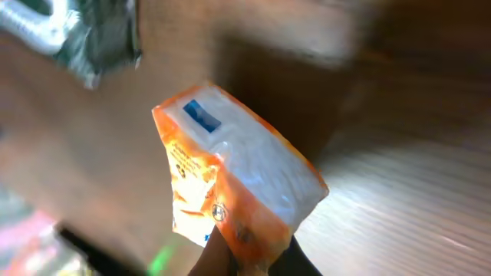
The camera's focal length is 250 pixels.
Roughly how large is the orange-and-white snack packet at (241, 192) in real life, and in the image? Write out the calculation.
Physical size ≈ 5.0 cm
Opposite edges: (158, 129), (294, 232)
Size in pixels = sqrt((294 - 158)^2 + (232 - 129)^2) = 171 px
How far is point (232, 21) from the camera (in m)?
0.08
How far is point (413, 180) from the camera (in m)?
0.08
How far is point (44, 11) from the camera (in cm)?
8.5
